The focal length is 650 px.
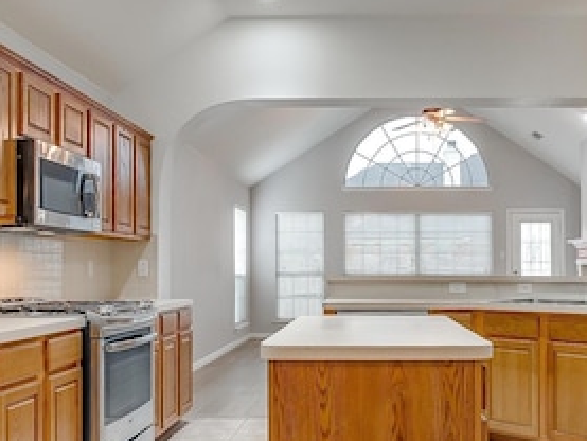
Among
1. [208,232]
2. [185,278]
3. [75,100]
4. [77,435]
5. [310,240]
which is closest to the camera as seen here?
[77,435]

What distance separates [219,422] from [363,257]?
6.01 meters

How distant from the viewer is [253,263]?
413 inches

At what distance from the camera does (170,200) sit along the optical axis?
5039 mm

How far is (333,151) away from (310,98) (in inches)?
228

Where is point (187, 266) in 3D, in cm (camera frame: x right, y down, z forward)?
(-105, 49, 683)

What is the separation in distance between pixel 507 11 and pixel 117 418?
138 inches

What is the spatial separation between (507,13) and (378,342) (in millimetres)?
3373

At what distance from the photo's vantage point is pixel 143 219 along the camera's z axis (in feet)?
15.5

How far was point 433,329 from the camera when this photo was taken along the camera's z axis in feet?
7.31

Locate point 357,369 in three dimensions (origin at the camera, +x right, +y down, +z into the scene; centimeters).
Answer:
(18, 42, 181)

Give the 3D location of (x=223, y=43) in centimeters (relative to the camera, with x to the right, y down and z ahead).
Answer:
(-46, -123, 482)

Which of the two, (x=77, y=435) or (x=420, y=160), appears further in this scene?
(x=420, y=160)

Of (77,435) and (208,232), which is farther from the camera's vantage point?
(208,232)

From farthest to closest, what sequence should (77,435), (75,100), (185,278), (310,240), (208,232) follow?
(310,240) → (208,232) → (185,278) → (75,100) → (77,435)

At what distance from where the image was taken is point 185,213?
6935 mm

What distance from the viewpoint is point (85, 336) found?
313cm

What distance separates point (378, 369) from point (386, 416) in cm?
13

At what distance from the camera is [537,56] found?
14.7 feet

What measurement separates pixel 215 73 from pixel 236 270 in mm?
5063

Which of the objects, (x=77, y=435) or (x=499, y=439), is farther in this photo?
(x=499, y=439)

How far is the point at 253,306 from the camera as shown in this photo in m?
10.4

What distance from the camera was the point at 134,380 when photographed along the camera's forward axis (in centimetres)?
347
